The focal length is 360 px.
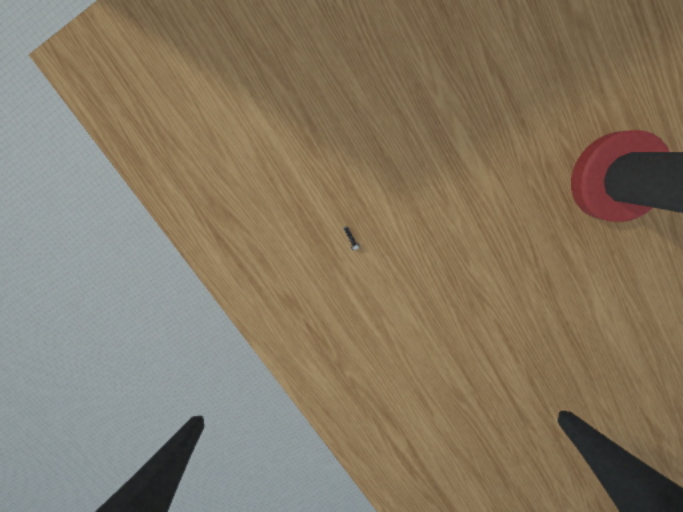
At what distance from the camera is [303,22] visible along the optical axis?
340 millimetres

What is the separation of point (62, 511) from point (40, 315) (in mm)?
885

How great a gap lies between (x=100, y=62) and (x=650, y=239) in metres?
0.592

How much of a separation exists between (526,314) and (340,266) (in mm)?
221

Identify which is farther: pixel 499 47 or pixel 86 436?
pixel 86 436

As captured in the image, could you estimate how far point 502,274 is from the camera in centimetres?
40.7

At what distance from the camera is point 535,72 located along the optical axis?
35.3 centimetres

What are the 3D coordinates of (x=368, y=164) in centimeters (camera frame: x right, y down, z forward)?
(2.8, -9.4, 37.5)

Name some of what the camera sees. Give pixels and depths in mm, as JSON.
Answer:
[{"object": "bolt", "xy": [351, 239], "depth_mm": 388}]

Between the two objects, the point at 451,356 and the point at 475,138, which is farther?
the point at 451,356

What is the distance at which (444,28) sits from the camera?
342mm

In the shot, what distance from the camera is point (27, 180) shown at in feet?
3.787

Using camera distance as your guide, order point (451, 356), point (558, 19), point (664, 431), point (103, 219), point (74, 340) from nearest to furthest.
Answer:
point (558, 19) → point (451, 356) → point (664, 431) → point (103, 219) → point (74, 340)

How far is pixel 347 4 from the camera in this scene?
33.7 centimetres

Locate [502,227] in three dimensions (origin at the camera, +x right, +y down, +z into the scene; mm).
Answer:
(173, -31, 393)

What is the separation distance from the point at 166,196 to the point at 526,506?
602 millimetres

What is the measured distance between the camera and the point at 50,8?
1029mm

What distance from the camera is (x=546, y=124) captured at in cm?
36.5
